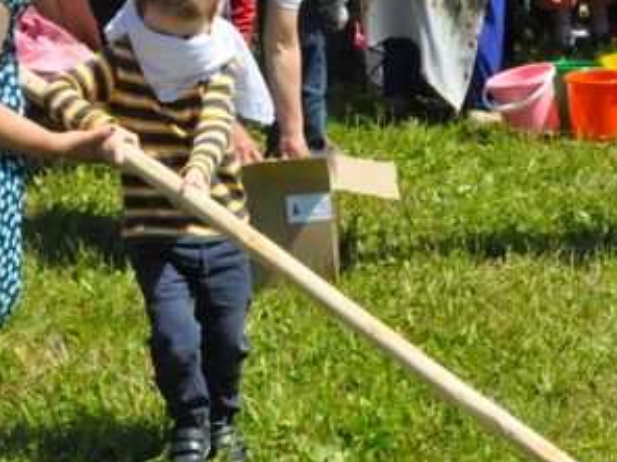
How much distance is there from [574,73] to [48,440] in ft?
11.1

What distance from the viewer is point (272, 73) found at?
609cm

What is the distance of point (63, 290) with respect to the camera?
598 cm

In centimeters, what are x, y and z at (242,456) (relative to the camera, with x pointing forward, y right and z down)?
(470, -18, 63)

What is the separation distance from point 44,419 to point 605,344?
1738 millimetres

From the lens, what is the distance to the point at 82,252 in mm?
6262

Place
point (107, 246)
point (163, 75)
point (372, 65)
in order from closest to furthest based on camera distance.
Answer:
point (163, 75), point (107, 246), point (372, 65)

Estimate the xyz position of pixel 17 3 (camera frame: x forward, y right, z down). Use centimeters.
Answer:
(392, -67, -53)

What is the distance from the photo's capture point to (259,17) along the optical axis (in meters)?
8.09

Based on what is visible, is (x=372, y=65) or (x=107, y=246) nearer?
(x=107, y=246)

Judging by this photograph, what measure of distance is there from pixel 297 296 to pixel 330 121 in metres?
2.21

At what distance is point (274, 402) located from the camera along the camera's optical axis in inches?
196

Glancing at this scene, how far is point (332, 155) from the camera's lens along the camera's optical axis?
625 centimetres

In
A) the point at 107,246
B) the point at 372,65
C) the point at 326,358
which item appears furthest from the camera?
the point at 372,65

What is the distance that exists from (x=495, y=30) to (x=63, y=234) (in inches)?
94.6

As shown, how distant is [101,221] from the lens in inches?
262

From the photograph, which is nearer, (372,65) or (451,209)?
(451,209)

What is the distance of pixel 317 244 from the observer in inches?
232

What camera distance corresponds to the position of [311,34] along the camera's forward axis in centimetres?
685

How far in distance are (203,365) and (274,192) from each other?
1.30 m

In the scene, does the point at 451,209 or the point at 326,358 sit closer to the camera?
the point at 326,358

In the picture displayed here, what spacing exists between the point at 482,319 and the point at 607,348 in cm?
47

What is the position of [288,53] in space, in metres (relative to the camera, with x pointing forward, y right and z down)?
(6.04, -0.07, -0.64)
